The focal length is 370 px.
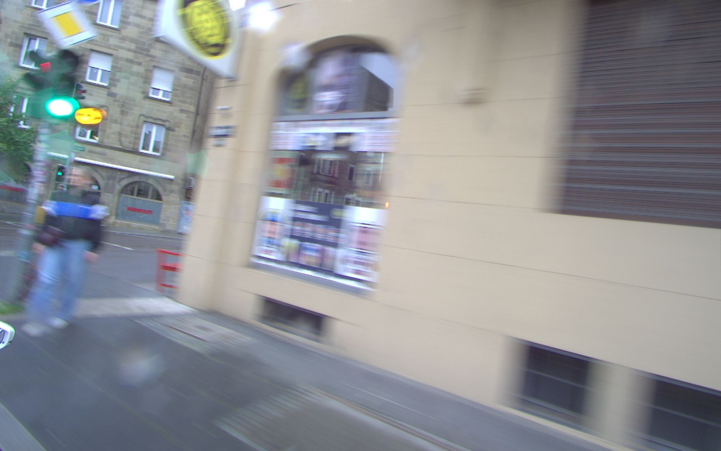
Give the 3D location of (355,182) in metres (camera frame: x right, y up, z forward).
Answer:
(-0.19, 1.36, 9.89)

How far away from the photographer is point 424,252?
391 cm

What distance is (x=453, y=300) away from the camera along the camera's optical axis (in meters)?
3.69

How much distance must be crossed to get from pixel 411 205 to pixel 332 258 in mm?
1283

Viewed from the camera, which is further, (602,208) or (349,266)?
(349,266)

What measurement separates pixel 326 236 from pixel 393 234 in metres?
1.08

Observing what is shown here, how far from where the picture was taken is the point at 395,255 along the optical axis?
4075 mm

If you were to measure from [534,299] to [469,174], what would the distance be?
1308 millimetres

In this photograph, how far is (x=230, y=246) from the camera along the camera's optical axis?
543cm

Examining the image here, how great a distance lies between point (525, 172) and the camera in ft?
11.5

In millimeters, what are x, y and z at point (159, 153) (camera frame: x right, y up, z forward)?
(-13023, 5097, 23839)

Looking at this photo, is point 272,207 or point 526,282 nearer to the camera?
point 526,282

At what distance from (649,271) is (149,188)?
32.2m

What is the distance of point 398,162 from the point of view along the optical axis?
13.6ft

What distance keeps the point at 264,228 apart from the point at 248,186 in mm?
641

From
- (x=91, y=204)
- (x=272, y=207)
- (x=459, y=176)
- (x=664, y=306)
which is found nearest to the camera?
(x=664, y=306)

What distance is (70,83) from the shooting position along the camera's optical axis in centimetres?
440

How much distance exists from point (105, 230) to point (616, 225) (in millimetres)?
5120

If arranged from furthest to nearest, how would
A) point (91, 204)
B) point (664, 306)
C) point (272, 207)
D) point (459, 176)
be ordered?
point (272, 207)
point (91, 204)
point (459, 176)
point (664, 306)

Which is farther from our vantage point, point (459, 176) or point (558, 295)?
point (459, 176)

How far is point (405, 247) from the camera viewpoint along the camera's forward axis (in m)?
4.02

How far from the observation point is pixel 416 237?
3.95 m

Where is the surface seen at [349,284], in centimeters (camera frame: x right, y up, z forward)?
(-15, -58, 456)
